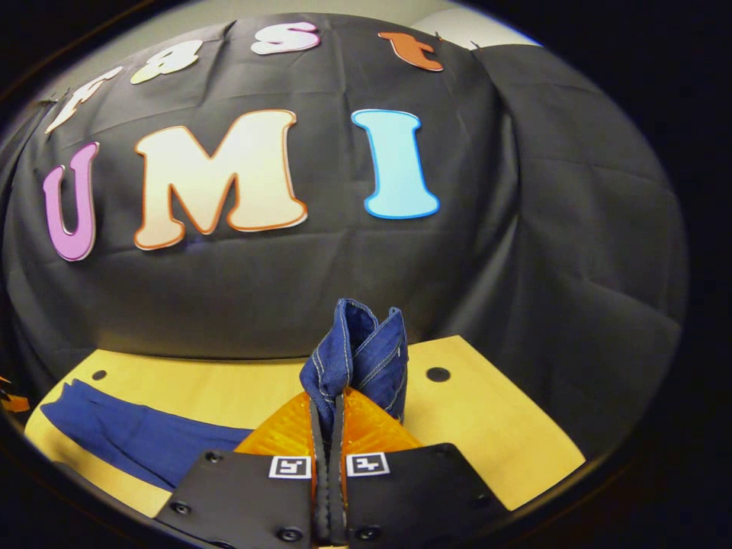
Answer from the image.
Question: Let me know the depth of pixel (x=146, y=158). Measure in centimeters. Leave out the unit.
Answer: 27.6

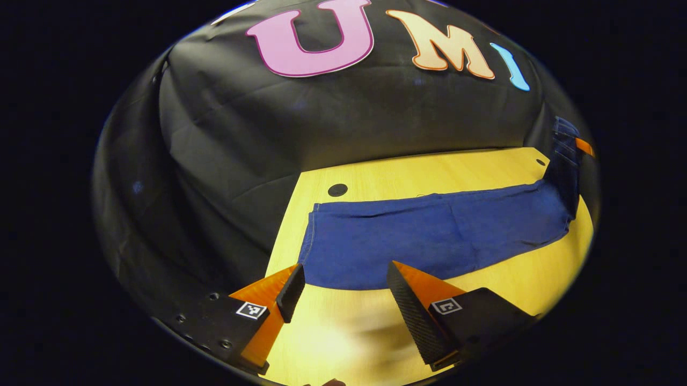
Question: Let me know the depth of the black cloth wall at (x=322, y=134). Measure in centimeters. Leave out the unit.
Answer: 45.1

